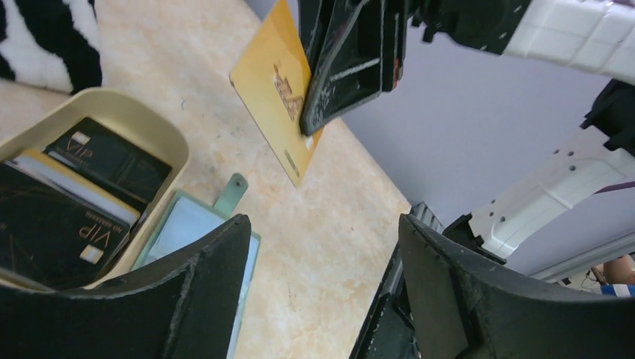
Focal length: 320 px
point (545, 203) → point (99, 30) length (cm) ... 58.9
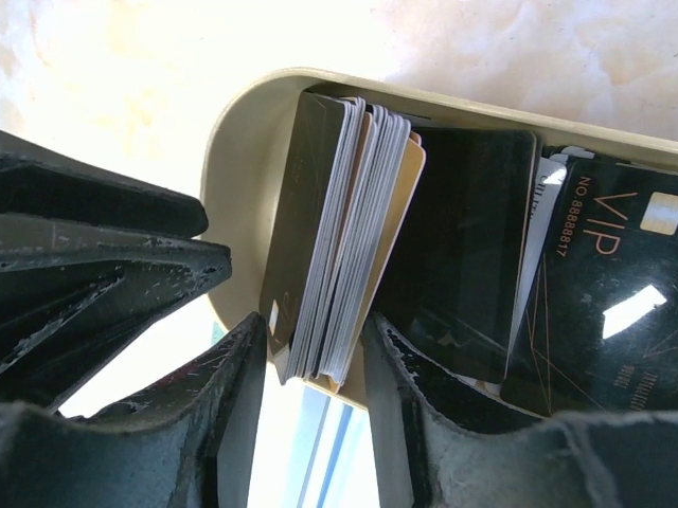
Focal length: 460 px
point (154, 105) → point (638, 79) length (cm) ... 19.3
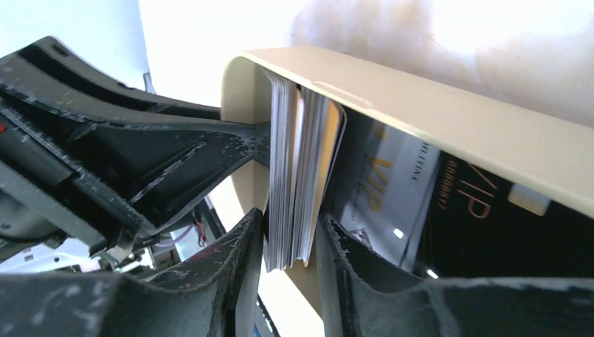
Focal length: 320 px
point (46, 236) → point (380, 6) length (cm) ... 19.5
